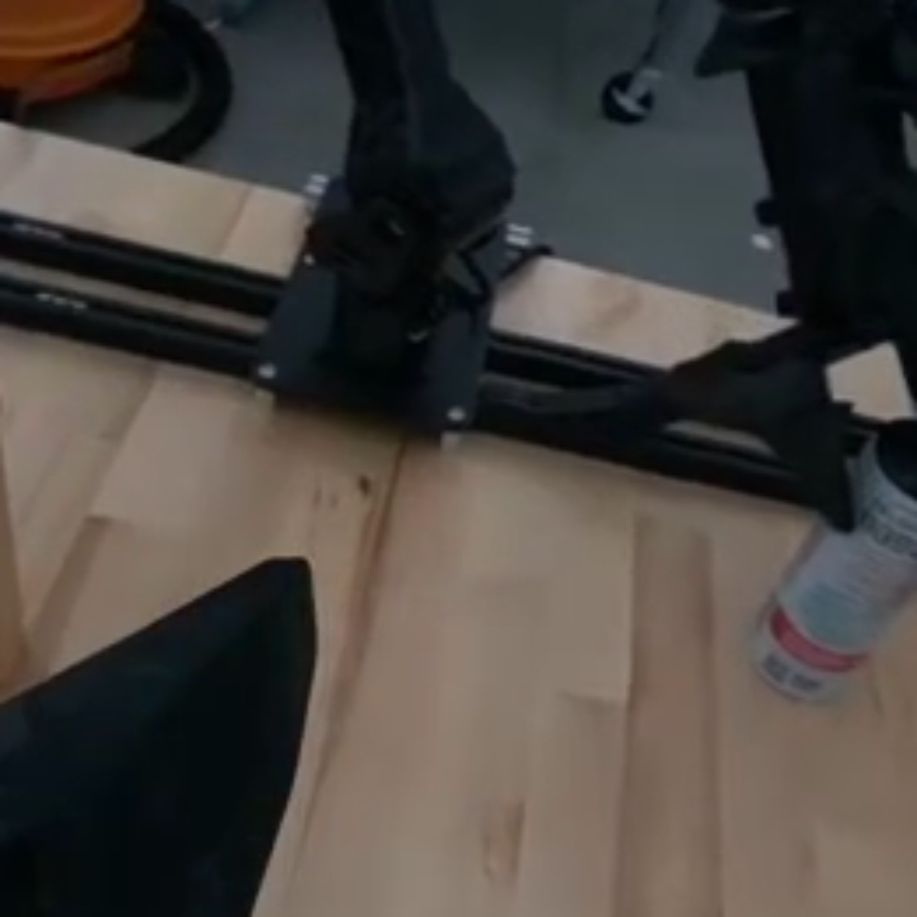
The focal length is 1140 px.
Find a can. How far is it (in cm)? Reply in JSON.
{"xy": [866, 568], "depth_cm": 52.0}
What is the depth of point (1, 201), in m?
0.70
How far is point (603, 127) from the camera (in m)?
2.74
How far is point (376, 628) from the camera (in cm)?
55.3
